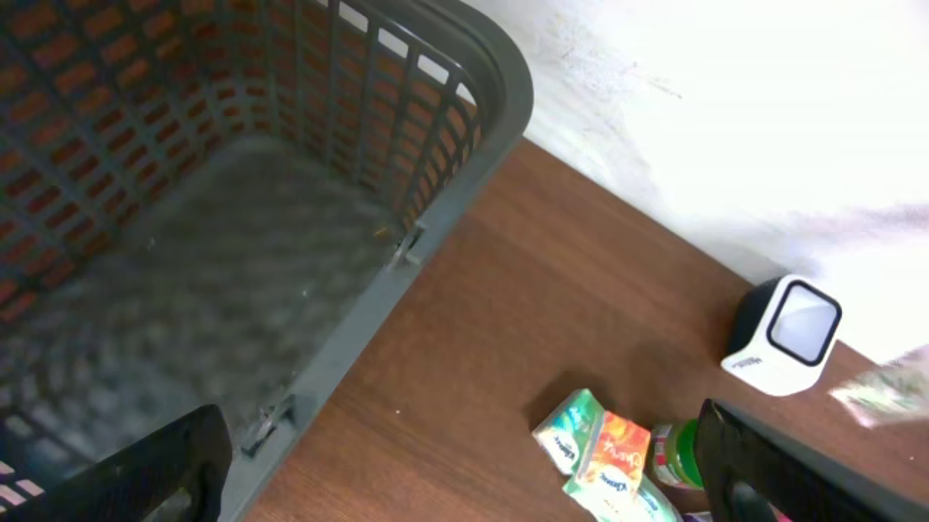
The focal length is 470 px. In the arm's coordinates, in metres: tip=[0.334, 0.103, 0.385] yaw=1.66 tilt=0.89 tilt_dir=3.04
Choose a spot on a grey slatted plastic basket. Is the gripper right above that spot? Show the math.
Grey slatted plastic basket: pixel (479, 87)
Spot straight below the gripper: (366, 459)
Offset right in the image ≈ 0.041 m
Offset up in the image ≈ 0.225 m
Image right, in the arm's axes = (cos(yaw), sin(yaw)) = (cos(1.66), sin(1.66)) = (-0.089, 0.996)
Image up, in the arm's axes = (-sin(yaw), cos(yaw)) = (-0.996, -0.089)
Move = offset right * image right + offset up * image up = 0.041 * (-0.089, 0.996) + 0.225 * (-0.996, -0.089) = (-0.228, 0.021) m
Target = tip + move = (0.334, 0.103) + (-0.228, 0.021) = (0.106, 0.124) m
Length of the move = sqrt((-0.228)^2 + 0.021^2) = 0.229 m
Lined up (within 0.02 m)? 0.229 >= 0.02, so no
